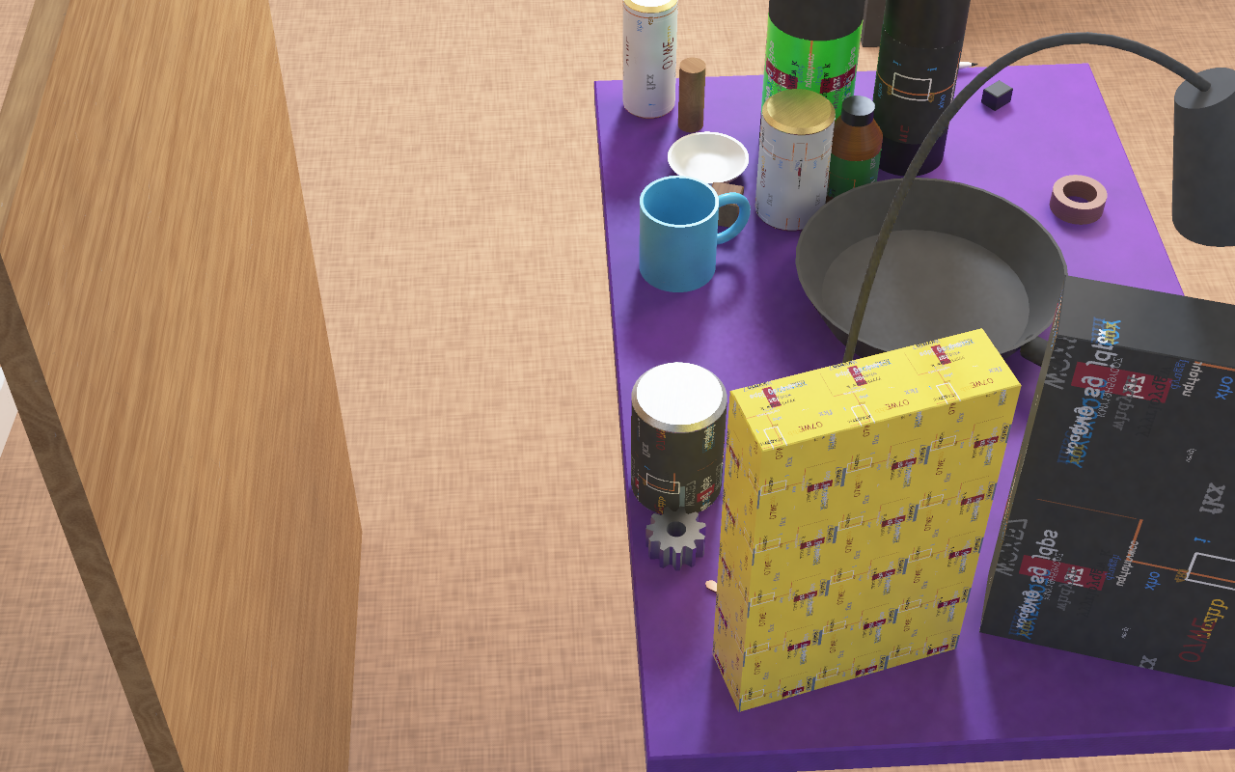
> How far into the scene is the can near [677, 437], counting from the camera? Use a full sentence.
The can near [677, 437] sits 1.30 m from the camera.
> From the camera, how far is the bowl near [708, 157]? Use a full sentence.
Along the camera's viewing axis, the bowl near [708, 157] is 1.68 m out.
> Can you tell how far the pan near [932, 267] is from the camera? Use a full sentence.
The picture puts the pan near [932, 267] at a depth of 1.57 m.
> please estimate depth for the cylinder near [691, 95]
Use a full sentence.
From the look of it, the cylinder near [691, 95] is 1.68 m from the camera.
